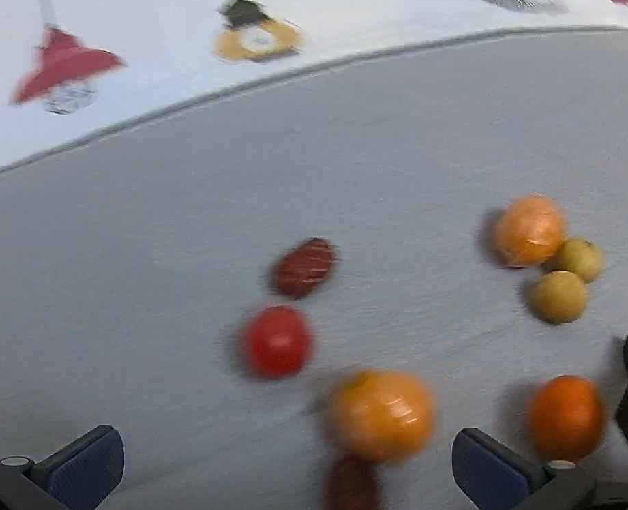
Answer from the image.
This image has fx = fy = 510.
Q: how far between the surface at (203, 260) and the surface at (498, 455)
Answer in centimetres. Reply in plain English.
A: Between the surface at (203, 260) and the surface at (498, 455), the distance is 17.2 centimetres.
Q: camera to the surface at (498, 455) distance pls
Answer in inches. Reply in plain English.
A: The surface at (498, 455) lies at roughly 4.3 inches from the camera.
